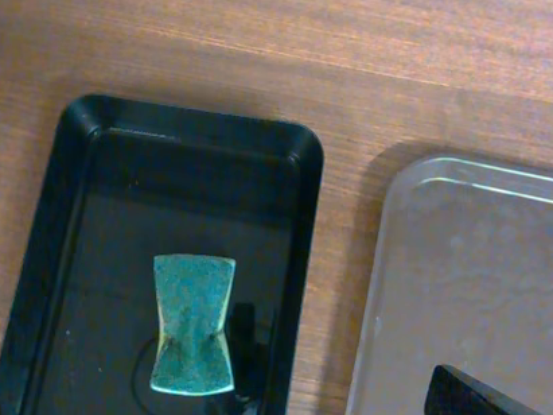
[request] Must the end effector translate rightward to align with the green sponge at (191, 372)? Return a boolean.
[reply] false
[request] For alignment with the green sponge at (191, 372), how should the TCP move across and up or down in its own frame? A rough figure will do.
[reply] 1 centimeter to the left; 13 centimeters down
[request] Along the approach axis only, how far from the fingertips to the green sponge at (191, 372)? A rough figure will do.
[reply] approximately 15 centimeters
